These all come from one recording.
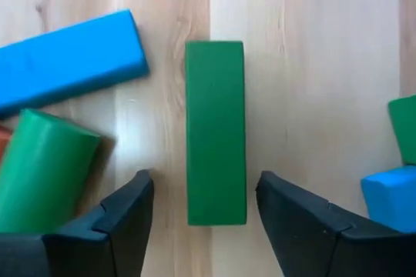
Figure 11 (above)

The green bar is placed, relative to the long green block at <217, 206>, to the left in this shot.
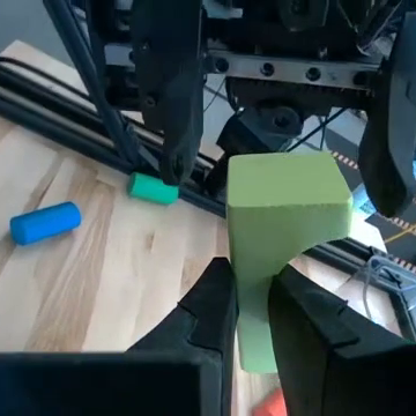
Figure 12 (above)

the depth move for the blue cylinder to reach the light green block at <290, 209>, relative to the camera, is closer
